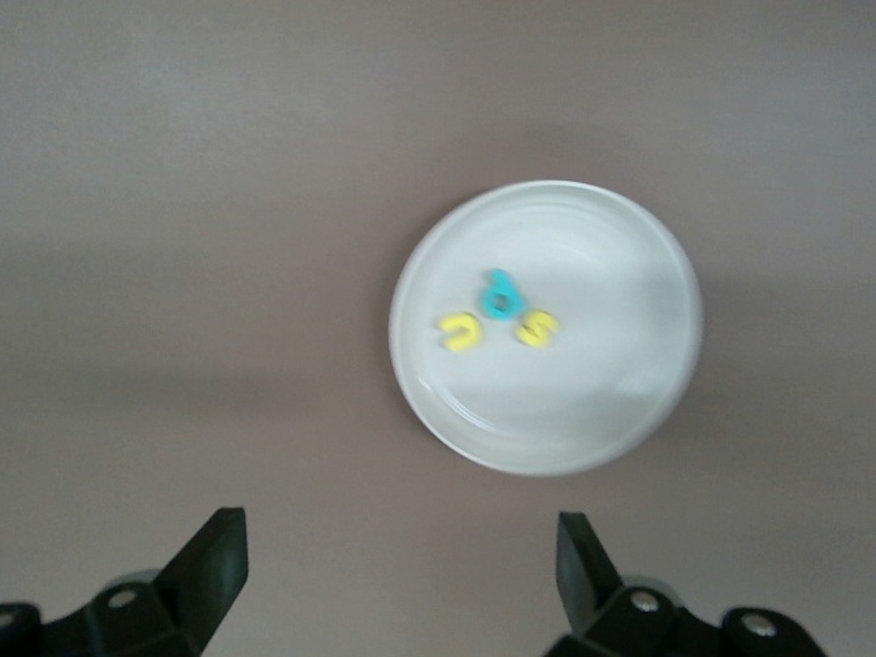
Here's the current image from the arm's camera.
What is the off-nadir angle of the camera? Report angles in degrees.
15 degrees
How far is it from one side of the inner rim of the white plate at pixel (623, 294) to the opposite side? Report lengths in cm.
19 cm
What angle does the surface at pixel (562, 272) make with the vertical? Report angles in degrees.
90 degrees
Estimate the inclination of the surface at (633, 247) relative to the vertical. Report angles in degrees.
64 degrees
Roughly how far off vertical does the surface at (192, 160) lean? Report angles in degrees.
90 degrees
